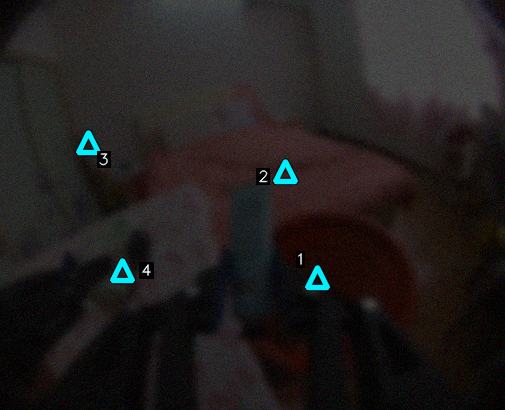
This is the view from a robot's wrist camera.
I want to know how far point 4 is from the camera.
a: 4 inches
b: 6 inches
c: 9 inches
b
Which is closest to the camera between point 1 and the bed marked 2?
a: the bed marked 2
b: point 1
b
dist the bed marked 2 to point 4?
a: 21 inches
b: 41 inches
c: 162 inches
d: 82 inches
b
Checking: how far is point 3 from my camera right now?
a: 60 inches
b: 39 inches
a
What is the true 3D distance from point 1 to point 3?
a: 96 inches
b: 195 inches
a
